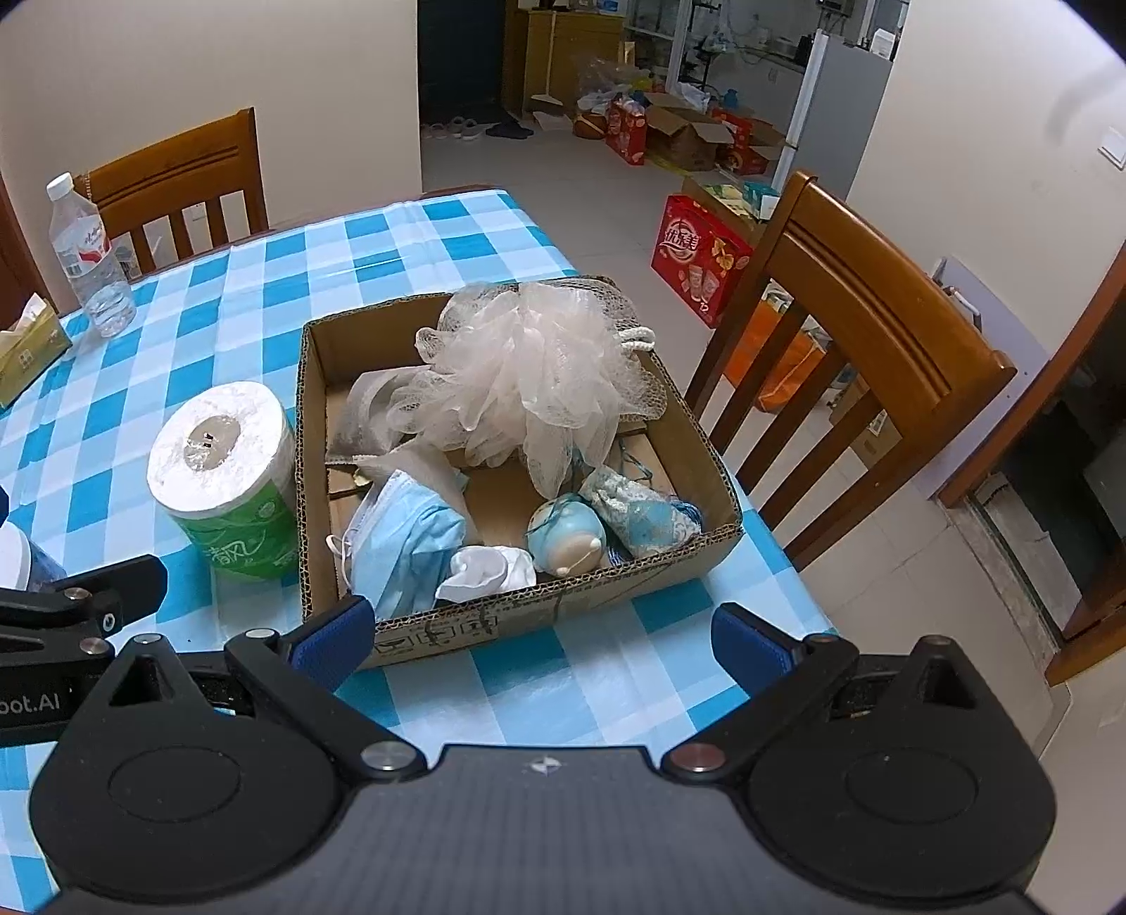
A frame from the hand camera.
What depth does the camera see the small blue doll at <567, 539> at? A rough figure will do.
About 30 centimeters from the camera.
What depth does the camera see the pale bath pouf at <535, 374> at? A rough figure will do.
About 28 centimeters from the camera.
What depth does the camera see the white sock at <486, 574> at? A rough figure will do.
About 25 centimeters from the camera.
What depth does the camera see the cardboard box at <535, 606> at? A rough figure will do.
About 28 centimeters from the camera.
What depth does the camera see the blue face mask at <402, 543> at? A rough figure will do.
About 27 centimeters from the camera.
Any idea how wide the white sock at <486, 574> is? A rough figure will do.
Around 3 centimeters, I'd say.
